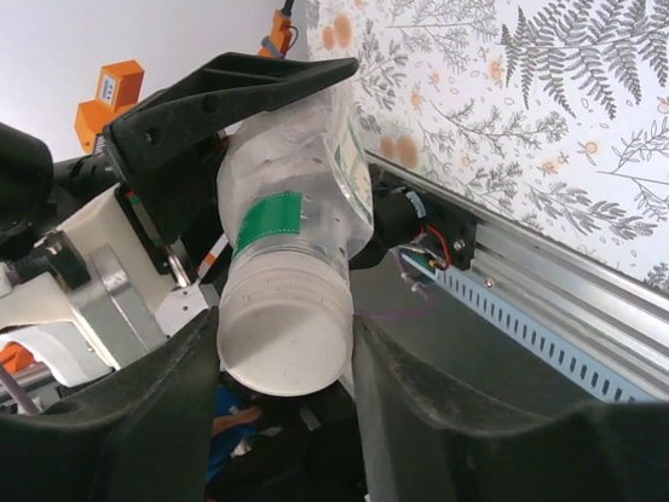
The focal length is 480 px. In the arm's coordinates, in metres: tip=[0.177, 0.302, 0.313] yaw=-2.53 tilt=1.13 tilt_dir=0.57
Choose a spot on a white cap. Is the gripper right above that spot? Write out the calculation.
White cap: at (283, 348)
Going straight down, the gripper lands: right of the picture
Error right in the picture ≈ 0.014 m, ignoring height (the point only appears left of the landing spot because of the viewpoint)
Error up in the picture ≈ 0.008 m
Picture right, in the arm's axes = (cos(yaw), sin(yaw)) = (cos(-2.53), sin(-2.53)) = (-0.819, -0.574)
Picture up, in the arm's axes = (-sin(yaw), cos(yaw)) = (0.574, -0.819)
Move = error right × picture right + error up × picture up = 0.014 × (-0.819, -0.574) + 0.008 × (0.574, -0.819) = (-0.007, -0.015) m
New position = tip + move = (0.177, 0.302) + (-0.007, -0.015) = (0.170, 0.287) m
Distance to move = √((-0.007)² + (-0.015)²) = 0.017 m
Lined up (within 0.02 m)? 0.017 < 0.02, so yes
